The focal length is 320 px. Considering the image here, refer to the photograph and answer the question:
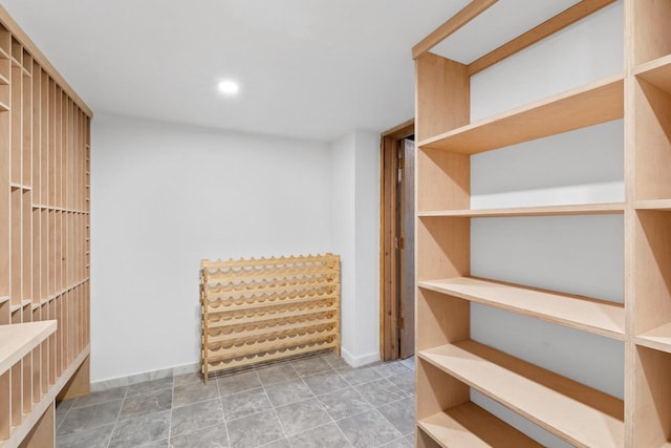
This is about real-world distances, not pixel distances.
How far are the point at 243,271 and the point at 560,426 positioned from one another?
8.26ft

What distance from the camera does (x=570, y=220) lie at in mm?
1268

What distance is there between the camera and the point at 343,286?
3.23 m

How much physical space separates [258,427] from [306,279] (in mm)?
1343

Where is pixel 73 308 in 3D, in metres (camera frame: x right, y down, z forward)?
(-1.83, 0.60, 2.22)

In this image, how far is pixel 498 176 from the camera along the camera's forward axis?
5.09ft

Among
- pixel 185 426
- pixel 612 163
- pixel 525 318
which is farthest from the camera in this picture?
pixel 185 426

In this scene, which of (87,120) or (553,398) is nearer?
(553,398)

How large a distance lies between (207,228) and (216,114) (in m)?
1.02

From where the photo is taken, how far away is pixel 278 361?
3074 millimetres

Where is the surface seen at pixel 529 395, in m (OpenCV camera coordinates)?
(0.73, 0.64, 1.19)

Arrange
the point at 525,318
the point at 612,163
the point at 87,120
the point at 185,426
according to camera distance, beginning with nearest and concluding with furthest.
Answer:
1. the point at 612,163
2. the point at 525,318
3. the point at 185,426
4. the point at 87,120

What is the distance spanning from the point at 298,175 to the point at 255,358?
1.82 metres

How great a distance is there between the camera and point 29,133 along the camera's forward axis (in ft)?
5.19

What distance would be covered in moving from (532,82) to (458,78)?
14.9 inches

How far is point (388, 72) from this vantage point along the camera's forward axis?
6.16 ft

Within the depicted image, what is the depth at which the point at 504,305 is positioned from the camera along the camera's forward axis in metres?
1.17

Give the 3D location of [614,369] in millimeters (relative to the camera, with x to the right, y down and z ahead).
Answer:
(1013, 528, 1146)

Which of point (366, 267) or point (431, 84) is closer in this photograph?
point (431, 84)

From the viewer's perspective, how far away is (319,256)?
127 inches

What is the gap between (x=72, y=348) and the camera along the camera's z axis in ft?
7.23

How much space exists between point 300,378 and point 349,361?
0.53 meters

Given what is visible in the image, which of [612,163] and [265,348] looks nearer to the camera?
[612,163]
